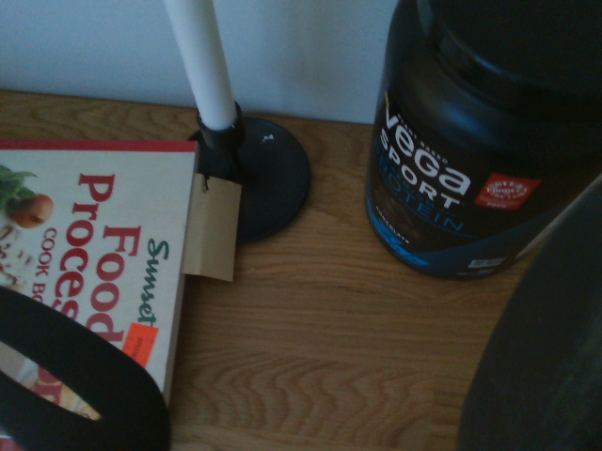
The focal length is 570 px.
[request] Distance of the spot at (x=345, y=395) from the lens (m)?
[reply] Roughly 0.386 m.
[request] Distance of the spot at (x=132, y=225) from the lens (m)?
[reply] Roughly 0.411 m.
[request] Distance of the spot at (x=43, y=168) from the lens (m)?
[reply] Roughly 0.431 m.
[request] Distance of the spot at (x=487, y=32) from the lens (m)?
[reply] Roughly 0.212 m.
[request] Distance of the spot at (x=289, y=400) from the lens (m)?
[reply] Roughly 0.386 m.
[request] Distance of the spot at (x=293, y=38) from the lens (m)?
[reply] Roughly 0.384 m.
